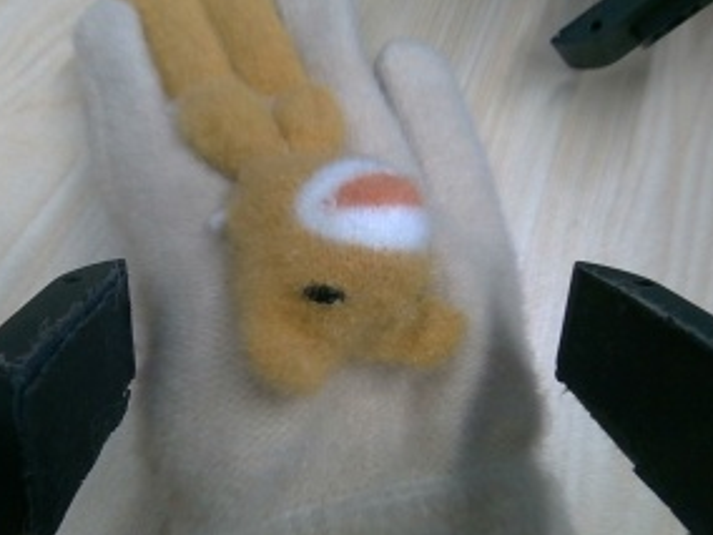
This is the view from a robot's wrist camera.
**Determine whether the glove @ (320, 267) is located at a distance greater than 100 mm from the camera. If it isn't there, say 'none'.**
no

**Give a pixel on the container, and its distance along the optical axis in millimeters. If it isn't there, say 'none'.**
none

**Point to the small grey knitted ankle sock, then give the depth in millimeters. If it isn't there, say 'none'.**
none

